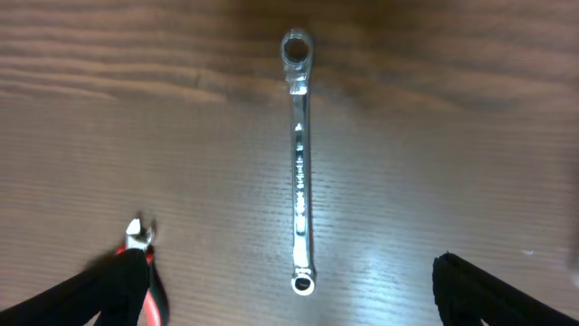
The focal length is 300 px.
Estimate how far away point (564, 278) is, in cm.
18.1
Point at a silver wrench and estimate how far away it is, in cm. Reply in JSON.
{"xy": [296, 39], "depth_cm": 16.3}
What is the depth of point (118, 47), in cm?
17.8
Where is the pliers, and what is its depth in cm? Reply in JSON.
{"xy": [139, 235], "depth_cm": 21.2}
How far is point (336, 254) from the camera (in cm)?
19.7
